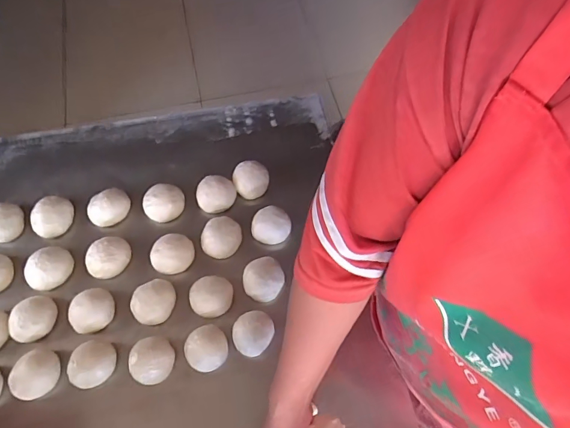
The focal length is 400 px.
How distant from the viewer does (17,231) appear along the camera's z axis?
728mm

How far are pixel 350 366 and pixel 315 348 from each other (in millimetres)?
228

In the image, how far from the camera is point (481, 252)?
25.2 centimetres

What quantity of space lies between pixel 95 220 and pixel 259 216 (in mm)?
299

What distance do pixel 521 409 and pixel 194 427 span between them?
1.564 ft

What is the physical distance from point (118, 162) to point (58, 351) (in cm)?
35.6

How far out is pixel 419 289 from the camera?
31.7cm

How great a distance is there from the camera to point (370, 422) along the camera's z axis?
2.041 feet

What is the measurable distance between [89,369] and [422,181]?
0.57 meters

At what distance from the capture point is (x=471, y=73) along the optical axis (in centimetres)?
21.9

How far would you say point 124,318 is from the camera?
676mm

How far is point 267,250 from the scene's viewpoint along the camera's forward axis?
0.74m

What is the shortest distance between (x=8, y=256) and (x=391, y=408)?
696 mm

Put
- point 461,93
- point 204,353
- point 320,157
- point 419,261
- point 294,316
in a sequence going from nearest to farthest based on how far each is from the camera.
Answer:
point 461,93
point 419,261
point 294,316
point 204,353
point 320,157

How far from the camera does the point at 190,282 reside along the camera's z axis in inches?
27.51

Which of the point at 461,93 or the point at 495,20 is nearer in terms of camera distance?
the point at 495,20

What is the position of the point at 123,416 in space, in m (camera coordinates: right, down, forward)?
(-0.238, 0.299, 0.593)

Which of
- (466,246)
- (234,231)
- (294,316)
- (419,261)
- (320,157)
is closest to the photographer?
(466,246)

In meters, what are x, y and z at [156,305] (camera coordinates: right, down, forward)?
(-0.205, 0.147, 0.643)

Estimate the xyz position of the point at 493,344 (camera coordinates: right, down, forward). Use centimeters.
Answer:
(14.3, 9.0, 27.6)

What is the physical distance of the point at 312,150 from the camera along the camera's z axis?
82.3cm

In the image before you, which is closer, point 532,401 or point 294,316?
point 532,401

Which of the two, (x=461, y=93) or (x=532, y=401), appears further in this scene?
(x=532, y=401)
